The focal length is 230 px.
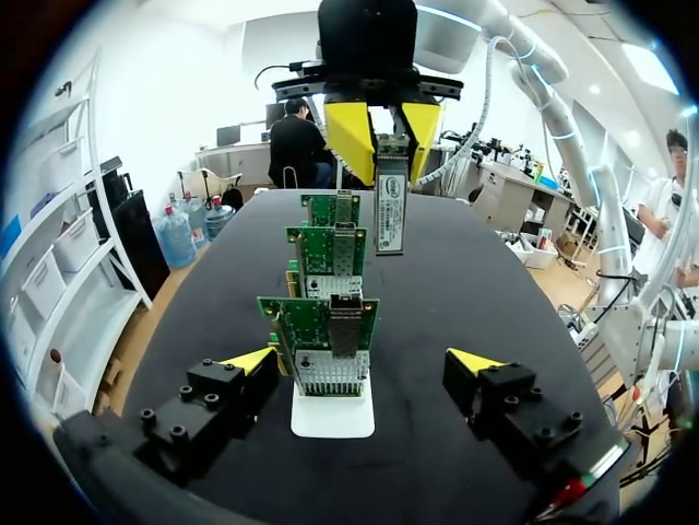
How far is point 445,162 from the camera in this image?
7.814 feet

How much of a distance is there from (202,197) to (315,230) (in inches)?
82.56

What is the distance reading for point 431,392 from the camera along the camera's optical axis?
21.7cm

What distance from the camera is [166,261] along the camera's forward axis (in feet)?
4.476

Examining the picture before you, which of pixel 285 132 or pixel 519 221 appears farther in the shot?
pixel 519 221

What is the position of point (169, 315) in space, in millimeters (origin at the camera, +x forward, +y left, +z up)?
(254, 289, -73)

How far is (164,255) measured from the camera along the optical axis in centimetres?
133.2

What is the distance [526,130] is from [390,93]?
355.9 centimetres

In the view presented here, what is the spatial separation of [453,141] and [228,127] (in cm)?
259.4

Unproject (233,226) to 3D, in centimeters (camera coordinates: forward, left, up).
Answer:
(47.2, 29.6, 9.4)

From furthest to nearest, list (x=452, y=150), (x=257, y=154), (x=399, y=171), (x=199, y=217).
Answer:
(x=257, y=154) > (x=452, y=150) > (x=199, y=217) > (x=399, y=171)

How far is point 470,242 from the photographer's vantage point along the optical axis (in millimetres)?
491

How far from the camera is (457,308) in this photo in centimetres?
32.2

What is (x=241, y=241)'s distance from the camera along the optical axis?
42.6 cm

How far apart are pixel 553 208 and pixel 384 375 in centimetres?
253.0

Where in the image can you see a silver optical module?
(390,202)

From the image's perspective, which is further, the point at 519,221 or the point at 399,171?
the point at 519,221

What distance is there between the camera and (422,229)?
0.516 m
